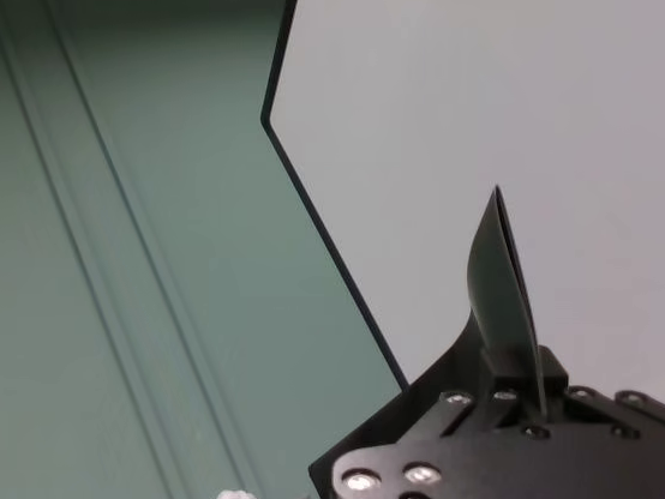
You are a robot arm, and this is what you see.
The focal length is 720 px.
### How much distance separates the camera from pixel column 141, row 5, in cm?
around 231.4 centimeters

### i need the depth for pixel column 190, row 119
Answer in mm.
around 2181 millimeters

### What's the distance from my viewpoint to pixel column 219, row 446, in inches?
around 71.0 inches

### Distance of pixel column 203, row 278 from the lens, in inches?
around 77.5 inches

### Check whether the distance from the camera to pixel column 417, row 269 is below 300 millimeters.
no

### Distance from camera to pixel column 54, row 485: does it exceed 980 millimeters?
yes

